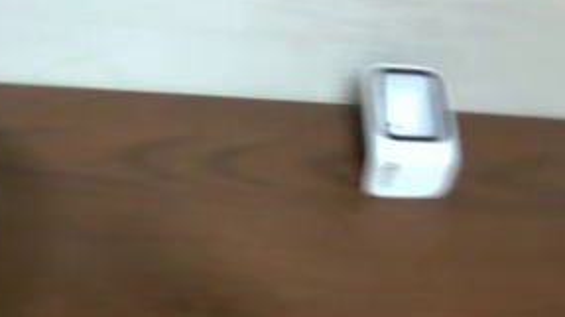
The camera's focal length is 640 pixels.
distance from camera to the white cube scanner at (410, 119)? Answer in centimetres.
~63.9 centimetres.
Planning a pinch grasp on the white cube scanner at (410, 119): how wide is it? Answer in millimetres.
~95 millimetres.
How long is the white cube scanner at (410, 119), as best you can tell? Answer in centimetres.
~13.6 centimetres.
